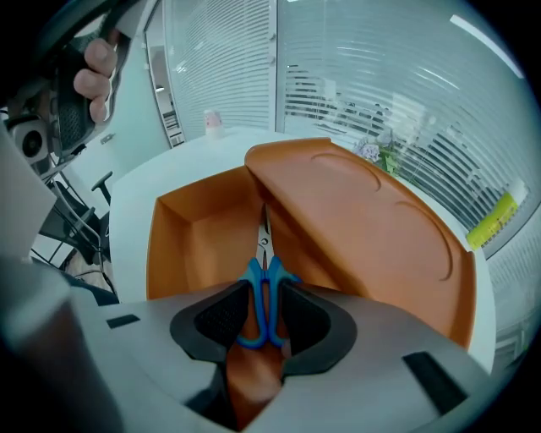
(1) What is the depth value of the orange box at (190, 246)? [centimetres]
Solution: around 13.6 centimetres
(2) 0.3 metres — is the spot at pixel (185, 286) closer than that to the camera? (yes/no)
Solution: yes
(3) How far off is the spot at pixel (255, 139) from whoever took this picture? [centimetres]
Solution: around 39.1 centimetres
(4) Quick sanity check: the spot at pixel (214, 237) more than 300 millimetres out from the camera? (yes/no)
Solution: no
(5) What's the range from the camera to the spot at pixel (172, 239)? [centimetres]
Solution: around 11.5 centimetres
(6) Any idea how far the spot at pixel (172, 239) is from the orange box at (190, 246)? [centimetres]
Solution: around 2.6 centimetres
